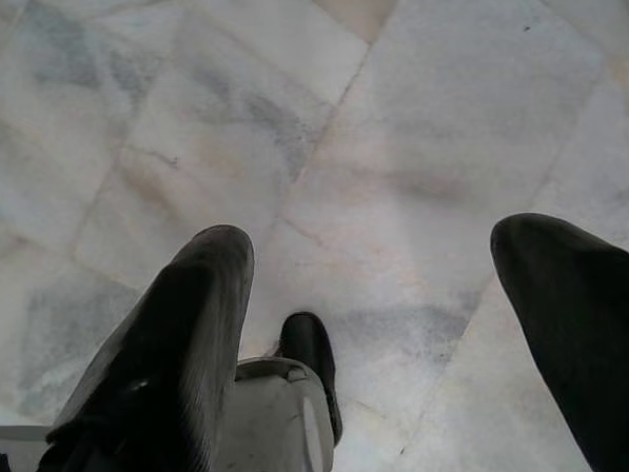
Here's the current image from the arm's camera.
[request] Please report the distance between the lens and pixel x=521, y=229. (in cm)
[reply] 9.2
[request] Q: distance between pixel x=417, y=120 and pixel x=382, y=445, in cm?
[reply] 48.1
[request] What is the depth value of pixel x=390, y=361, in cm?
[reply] 62.7
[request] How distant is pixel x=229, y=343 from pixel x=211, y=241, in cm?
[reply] 2.1
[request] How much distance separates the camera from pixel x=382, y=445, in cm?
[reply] 62.3
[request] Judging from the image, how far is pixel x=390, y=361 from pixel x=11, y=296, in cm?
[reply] 59.3
